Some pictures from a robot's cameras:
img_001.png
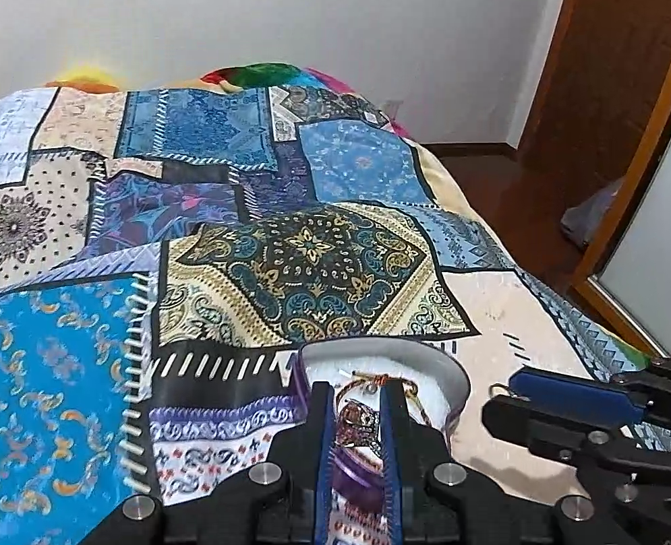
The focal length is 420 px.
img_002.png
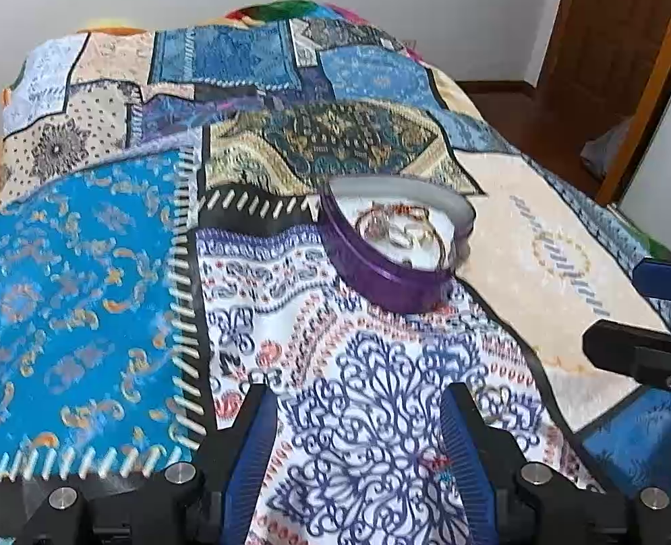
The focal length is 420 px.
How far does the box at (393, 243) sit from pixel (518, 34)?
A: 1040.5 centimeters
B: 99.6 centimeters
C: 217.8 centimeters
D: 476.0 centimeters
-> C
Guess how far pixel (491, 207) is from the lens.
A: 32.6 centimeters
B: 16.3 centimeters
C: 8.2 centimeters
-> A
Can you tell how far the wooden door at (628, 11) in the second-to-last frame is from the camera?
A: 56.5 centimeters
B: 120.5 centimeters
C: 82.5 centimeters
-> B
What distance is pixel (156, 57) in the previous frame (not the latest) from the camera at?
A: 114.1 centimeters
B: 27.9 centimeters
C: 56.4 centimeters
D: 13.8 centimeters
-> A
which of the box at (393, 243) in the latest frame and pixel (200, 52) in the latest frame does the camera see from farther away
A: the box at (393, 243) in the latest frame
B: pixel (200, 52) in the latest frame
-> B
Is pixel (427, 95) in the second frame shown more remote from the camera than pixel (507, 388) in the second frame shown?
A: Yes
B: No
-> A
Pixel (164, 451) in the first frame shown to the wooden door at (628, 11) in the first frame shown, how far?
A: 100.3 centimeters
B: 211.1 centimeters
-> B
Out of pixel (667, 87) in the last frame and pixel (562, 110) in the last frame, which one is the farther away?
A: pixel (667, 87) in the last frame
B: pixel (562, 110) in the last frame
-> B
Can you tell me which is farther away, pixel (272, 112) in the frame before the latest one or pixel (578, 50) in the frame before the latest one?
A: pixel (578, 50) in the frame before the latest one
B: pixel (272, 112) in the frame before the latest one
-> A
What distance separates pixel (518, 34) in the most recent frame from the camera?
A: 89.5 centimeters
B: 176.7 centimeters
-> B
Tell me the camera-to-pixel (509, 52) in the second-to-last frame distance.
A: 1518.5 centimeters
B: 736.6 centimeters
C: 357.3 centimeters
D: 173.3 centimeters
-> D
